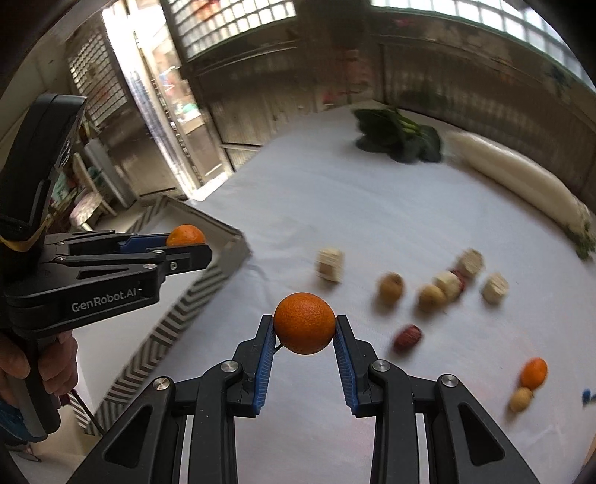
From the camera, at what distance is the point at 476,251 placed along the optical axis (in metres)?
0.18

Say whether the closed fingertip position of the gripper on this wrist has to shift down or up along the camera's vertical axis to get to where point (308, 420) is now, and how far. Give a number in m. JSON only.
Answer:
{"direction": "down", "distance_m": 0.089}

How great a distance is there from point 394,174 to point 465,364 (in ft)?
0.90

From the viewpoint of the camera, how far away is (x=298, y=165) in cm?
36.3

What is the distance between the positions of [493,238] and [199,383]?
321 millimetres

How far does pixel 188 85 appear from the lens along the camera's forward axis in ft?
2.52

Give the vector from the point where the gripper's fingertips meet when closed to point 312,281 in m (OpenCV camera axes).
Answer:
(0.012, -0.019, 0.100)

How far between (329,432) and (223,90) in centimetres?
108.8

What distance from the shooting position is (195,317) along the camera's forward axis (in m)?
0.23

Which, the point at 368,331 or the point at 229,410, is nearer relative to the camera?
the point at 229,410

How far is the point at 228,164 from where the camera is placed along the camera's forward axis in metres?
1.16

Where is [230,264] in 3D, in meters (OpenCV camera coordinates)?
(-0.076, 0.001, 0.243)

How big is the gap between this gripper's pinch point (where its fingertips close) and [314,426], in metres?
0.10

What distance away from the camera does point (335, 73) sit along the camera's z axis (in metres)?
0.46

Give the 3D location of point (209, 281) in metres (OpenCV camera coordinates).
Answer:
(-0.094, 0.018, 0.227)

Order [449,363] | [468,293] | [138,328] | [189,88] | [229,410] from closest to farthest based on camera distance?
[229,410] → [449,363] → [468,293] → [138,328] → [189,88]

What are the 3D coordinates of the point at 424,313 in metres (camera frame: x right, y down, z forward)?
(0.115, 0.046, 0.186)

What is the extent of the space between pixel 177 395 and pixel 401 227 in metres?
0.26

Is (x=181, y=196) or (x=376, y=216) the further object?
(x=181, y=196)

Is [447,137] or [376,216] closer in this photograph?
[376,216]

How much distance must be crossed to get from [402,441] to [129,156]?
2415mm

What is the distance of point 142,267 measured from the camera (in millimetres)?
90

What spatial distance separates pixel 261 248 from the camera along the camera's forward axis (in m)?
0.27

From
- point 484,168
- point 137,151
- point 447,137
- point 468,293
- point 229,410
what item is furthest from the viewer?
point 137,151

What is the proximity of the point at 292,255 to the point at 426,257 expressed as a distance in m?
0.15

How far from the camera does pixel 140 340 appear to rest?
0.22 metres

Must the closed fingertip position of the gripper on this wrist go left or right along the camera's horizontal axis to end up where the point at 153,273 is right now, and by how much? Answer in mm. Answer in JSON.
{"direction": "left", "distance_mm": 69}
